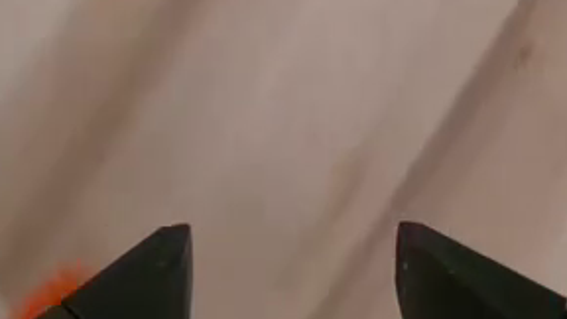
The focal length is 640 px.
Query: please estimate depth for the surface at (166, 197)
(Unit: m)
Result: 0.154
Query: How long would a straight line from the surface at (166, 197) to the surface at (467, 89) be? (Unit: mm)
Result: 84
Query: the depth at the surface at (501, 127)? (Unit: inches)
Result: 6.9
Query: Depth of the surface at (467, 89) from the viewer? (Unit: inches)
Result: 6.8
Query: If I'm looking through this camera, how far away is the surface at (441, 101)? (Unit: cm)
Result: 17.1
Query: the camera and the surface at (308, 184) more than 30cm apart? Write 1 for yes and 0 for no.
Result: 0
